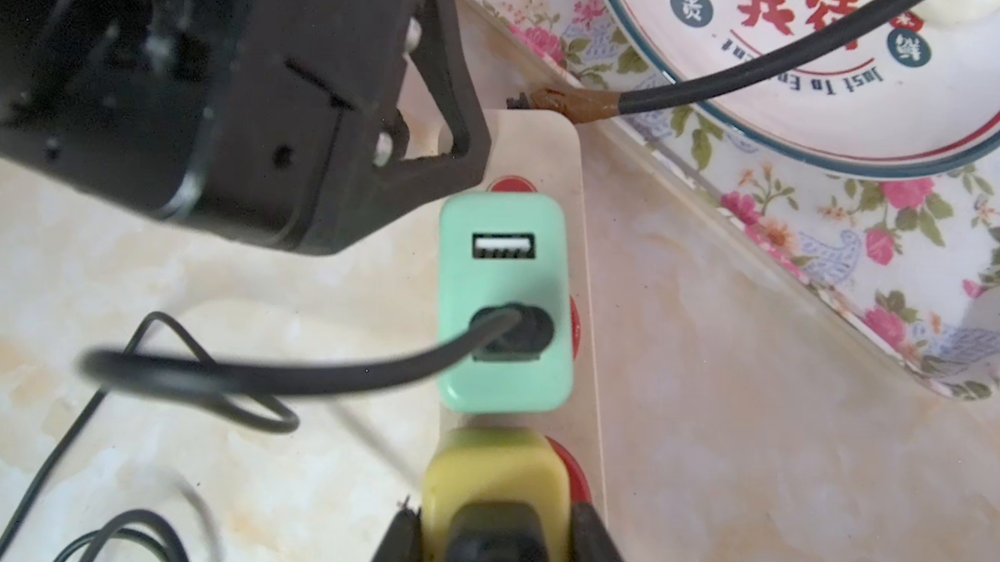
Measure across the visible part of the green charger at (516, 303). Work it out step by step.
Physical size ≈ 2.5 cm
Opposite edges: (439, 303), (569, 303)
Size in the image = 569 − 439 = 130 px
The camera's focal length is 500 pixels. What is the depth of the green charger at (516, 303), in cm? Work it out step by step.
Distance = focal length × physical size ÷ size in the image = 500 × 2.5 ÷ 130 = 9.6 cm
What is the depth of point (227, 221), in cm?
6.0
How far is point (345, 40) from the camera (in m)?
0.068
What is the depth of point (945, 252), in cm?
19.8
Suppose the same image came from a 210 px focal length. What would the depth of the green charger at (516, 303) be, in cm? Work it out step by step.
Distance = focal length × physical size ÷ size in the image = 210 × 2.5 ÷ 130 = 4.0 cm
